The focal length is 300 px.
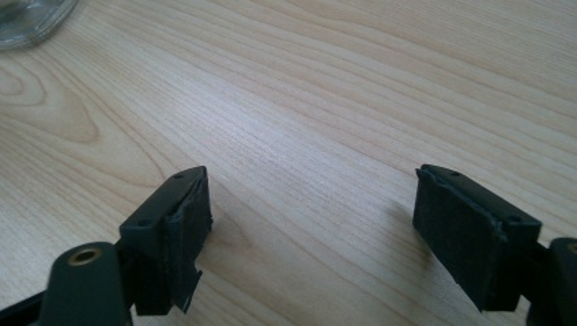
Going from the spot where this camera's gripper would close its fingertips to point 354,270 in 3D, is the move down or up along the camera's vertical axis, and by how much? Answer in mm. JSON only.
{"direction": "down", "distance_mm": 29}

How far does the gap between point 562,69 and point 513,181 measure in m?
0.077

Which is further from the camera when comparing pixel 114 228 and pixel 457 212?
pixel 114 228

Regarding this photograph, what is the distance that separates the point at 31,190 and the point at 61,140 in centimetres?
2.3

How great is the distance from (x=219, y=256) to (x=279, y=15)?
0.132 metres

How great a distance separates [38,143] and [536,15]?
259mm

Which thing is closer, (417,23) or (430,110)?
(430,110)

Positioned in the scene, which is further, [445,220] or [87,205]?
[87,205]

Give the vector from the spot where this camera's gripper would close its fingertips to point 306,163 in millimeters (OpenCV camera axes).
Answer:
(-1, -6, 6)

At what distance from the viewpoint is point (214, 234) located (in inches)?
4.06

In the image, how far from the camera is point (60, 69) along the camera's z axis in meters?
0.141

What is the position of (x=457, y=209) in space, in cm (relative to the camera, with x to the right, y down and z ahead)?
(4.1, 1.1, 7.1)

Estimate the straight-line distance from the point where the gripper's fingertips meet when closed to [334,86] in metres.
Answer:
0.051

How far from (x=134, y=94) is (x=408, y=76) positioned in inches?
5.09

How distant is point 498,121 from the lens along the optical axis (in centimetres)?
13.0

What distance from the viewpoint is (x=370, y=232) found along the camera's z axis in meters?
0.104

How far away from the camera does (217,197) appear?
110mm

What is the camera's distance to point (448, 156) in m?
0.120

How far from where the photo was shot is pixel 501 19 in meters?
0.165

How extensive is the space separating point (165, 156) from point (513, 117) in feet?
0.496

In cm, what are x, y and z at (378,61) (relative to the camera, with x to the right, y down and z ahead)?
(4.5, -5.0, 14.7)

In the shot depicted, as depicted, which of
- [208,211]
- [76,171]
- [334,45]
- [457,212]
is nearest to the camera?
[457,212]

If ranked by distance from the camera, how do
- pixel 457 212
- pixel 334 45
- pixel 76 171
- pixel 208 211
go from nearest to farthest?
1. pixel 457 212
2. pixel 208 211
3. pixel 76 171
4. pixel 334 45

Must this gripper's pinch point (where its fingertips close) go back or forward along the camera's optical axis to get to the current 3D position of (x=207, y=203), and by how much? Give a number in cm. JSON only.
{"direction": "back", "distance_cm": 2.5}

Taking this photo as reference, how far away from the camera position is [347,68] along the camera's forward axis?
0.145 m

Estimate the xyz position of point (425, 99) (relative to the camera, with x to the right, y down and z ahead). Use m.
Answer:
(0.063, -0.029, 0.135)

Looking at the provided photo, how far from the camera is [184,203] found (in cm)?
7.0
